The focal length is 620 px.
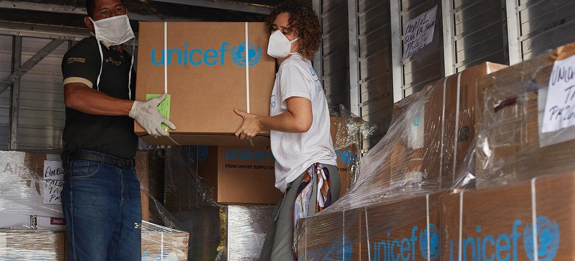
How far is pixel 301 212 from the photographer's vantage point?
2723 millimetres

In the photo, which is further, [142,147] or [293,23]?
[142,147]

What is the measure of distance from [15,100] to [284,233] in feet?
13.7

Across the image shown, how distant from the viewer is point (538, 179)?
1448 millimetres

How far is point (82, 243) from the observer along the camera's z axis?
280cm

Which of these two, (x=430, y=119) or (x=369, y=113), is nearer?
(x=430, y=119)

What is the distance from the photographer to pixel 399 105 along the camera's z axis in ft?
8.35

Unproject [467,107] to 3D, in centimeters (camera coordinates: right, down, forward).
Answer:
(59, -8, 204)

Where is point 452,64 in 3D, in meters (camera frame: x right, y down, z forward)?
(0.91, -0.36, 3.42)

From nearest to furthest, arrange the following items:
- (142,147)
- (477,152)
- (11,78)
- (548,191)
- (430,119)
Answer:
(548,191), (477,152), (430,119), (142,147), (11,78)

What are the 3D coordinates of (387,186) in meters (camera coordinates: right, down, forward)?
(0.37, 0.21, 2.31)

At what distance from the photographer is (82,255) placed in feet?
9.19

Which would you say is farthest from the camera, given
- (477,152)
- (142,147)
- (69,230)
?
(142,147)

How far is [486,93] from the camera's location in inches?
71.8

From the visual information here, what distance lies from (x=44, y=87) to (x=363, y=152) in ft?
11.4

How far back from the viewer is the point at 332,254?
95.3 inches

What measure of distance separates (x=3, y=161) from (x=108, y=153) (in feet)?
3.39

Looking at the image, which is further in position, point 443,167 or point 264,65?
point 264,65

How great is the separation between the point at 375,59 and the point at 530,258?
2.91 meters

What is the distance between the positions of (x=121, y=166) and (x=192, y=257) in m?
1.49

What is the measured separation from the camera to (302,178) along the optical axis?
2764mm

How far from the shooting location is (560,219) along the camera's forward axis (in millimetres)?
1367

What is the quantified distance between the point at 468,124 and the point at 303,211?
3.13ft
